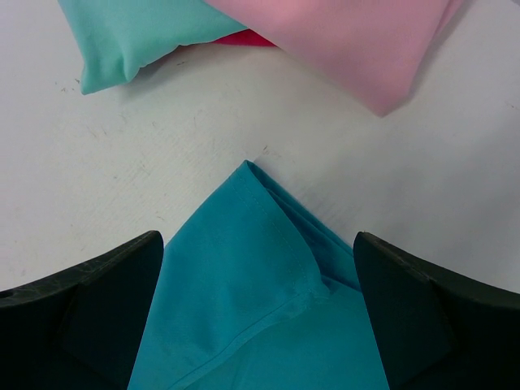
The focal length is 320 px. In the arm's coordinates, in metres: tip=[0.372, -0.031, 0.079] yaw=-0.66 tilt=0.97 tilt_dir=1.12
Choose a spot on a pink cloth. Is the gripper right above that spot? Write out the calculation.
Pink cloth: pixel (369, 44)
Going straight down, the gripper lands at: (282, 228)
Offset right in the picture ~ 0.055 m
Offset up in the picture ~ 0.104 m
Picture right, in the arm's axes = (cos(yaw), sin(yaw)) = (cos(-0.66), sin(-0.66)) = (0.790, -0.613)
Picture up, in the arm's axes = (-sin(yaw), cos(yaw)) = (0.613, 0.790)
Move = offset right * picture right + offset up * picture up = 0.055 * (0.790, -0.613) + 0.104 * (0.613, 0.790) = (0.107, 0.048) m
Target = tip + move = (0.372, -0.031) + (0.107, 0.048) = (0.479, 0.017) m
Distance to move = sqrt(0.107**2 + 0.048**2) = 0.117 m
Lined up (within 0.02 m)? 0.117 >= 0.02, so no
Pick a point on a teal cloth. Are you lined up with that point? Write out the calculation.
Teal cloth: pixel (258, 308)
Going straight down, the gripper lands at: (282, 228)
Offset right in the picture ~ -0.016 m
Offset up in the picture ~ -0.053 m
Picture right, in the arm's axes = (cos(yaw), sin(yaw)) = (cos(-0.66), sin(-0.66)) = (0.790, -0.613)
Picture up, in the arm's axes = (-sin(yaw), cos(yaw)) = (0.613, 0.790)
Move = offset right * picture right + offset up * picture up = -0.016 * (0.790, -0.613) + (-0.053) * (0.613, 0.790) = (-0.045, -0.032) m
Target = tip + move = (0.372, -0.031) + (-0.045, -0.032) = (0.327, -0.063) m
Distance to move = sqrt((-0.045)**2 + (-0.032)**2) = 0.055 m
Lined up (within 0.02 m)? 0.055 >= 0.02, so no
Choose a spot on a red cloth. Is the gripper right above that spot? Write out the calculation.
Red cloth: pixel (246, 38)
Going straight down, the gripper lands at: (282, 228)
Offset right in the picture ~ -0.025 m
Offset up in the picture ~ 0.133 m
Picture right, in the arm's axes = (cos(yaw), sin(yaw)) = (cos(-0.66), sin(-0.66)) = (0.790, -0.613)
Picture up, in the arm's axes = (-sin(yaw), cos(yaw)) = (0.613, 0.790)
Move = offset right * picture right + offset up * picture up = -0.025 * (0.790, -0.613) + 0.133 * (0.613, 0.790) = (0.062, 0.120) m
Target = tip + move = (0.372, -0.031) + (0.062, 0.120) = (0.434, 0.089) m
Distance to move = sqrt(0.062**2 + 0.120**2) = 0.135 m
Lined up (within 0.02 m)? 0.135 >= 0.02, so no
